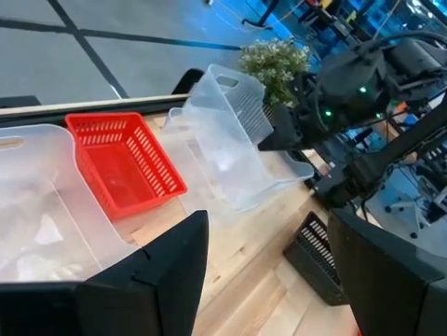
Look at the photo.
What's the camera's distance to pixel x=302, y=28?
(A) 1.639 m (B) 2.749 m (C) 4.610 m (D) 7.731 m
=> C
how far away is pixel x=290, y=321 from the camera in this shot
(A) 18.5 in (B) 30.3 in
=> A
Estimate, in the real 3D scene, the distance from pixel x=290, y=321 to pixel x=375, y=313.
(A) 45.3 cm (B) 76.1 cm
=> A
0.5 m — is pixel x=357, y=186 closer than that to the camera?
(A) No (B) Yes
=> A
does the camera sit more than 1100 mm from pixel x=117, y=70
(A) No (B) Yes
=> B
